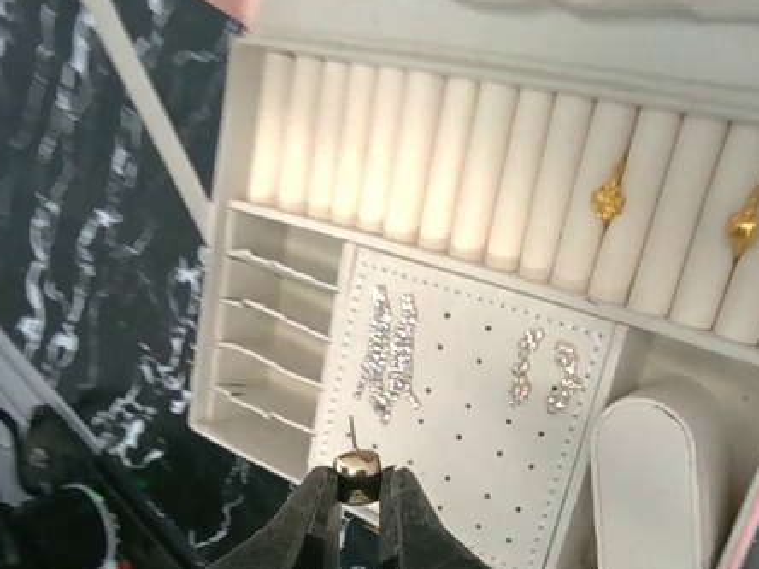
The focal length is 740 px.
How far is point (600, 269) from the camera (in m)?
0.236
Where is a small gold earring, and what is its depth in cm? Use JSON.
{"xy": [746, 219], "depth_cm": 20.5}
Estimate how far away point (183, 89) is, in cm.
41.5
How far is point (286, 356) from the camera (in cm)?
32.5
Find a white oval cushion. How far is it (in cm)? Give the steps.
Pixel: (660, 450)
Edges: (592, 482), (725, 482)
Apparent size = 725 − 592 = 133 px
Actual size ≈ 3.9 cm
Distance from the camera = focal length × actual size ÷ apparent size = 740 × 3.9 ÷ 133 = 21.7 cm
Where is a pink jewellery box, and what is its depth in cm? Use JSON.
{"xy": [554, 171], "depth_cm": 23.8}
